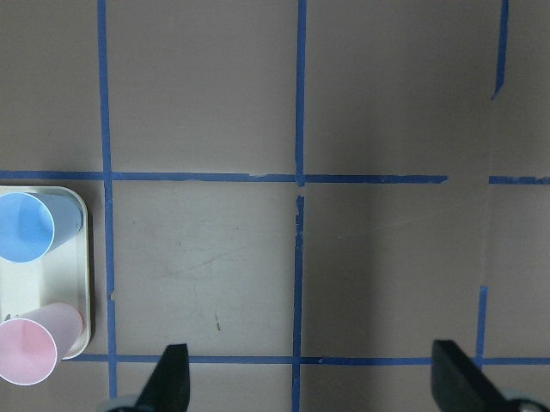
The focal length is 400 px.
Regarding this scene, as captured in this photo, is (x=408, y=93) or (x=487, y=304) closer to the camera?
(x=408, y=93)

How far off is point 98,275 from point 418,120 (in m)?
0.442

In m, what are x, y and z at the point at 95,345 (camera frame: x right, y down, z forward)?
(-0.241, 0.182, 0.517)

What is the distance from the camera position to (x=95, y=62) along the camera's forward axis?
47.1 cm

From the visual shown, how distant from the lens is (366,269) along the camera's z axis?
0.510 m

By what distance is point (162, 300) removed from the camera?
51.1 cm

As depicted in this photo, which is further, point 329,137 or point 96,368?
point 96,368

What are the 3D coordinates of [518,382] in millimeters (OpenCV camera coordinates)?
(317, 239, 536)

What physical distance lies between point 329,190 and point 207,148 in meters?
0.158

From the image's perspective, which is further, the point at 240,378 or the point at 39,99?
the point at 240,378

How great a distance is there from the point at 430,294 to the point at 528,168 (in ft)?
0.653

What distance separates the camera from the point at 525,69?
0.479 m

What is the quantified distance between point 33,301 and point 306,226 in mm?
358

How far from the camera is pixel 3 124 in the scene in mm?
480

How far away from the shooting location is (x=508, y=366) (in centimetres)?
53.2

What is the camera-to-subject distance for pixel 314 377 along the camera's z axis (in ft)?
1.729

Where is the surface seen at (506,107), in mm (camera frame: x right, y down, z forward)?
(272, -118, 485)

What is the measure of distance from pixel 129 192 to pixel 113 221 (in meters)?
0.041

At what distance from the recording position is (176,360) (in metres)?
0.124

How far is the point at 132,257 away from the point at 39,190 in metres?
0.137

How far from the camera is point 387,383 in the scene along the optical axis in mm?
531
